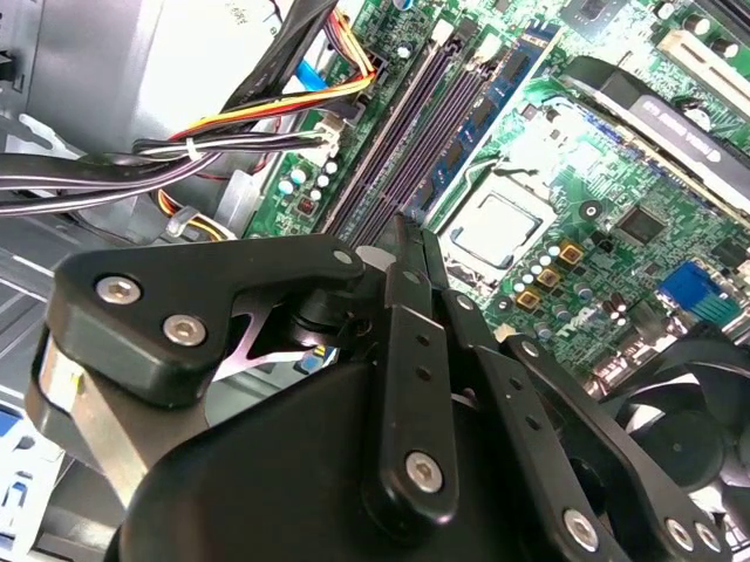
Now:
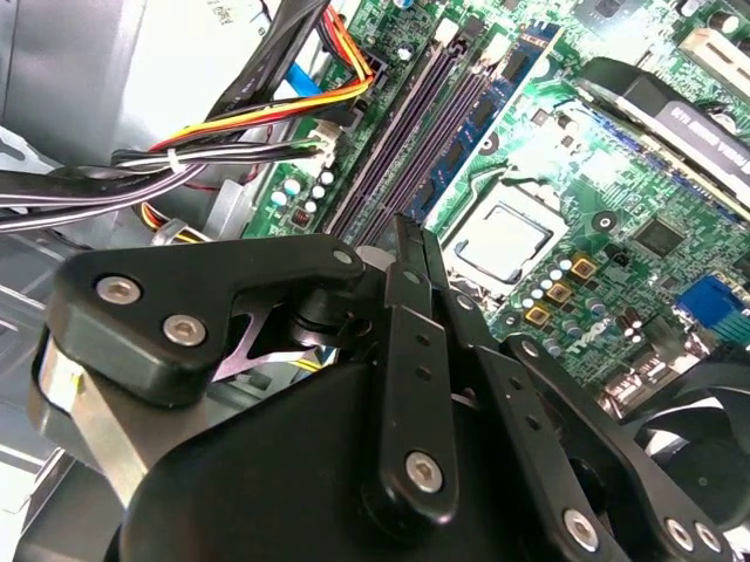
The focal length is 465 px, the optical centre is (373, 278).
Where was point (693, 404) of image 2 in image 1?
[671, 381]
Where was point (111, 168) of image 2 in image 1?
[134, 155]
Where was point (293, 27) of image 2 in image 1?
[303, 27]
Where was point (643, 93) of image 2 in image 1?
[618, 87]
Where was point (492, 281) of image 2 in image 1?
[486, 267]
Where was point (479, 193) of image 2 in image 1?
[473, 183]
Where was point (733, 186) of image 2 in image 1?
[700, 173]
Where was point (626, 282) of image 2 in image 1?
[611, 268]
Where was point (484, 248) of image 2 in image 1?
[478, 235]
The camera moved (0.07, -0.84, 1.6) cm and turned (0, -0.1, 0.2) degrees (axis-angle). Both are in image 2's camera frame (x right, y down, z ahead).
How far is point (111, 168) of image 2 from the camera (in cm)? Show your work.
Match in image 1: (134, 155)
Lens distortion: small
With the camera's turn undone = (134, 155) rotated by (0, 0.1, -0.2) degrees = (135, 156)
Shift in x = 135 - 111 = 24 px
Pixels from centre = 135 - 373 = -238 px
Depth = (focal length × move right - pixels from centre × move ahead) / shift = (465 × 0.07 - (-238) × 1.6) / 24 = (32.55 - (-380.8)) / 24 = 413.35 / 24 = 17.2 cm
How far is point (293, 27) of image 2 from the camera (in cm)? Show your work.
Match in image 1: (303, 27)
Lens distortion: small
With the camera's turn undone = (303, 27) rotated by (0, 0.1, -0.2) degrees = (303, 27)
Shift in x = 303 - 293 = 10 px
Pixels from centre = 303 - 373 = -70 px
Depth = (focal length × move right - pixels from centre × move ahead) / shift = (465 × 0.07 - (-70) × 1.6) / 10 = (32.55 - (-112)) / 10 = 144.55 / 10 = 14.5 cm
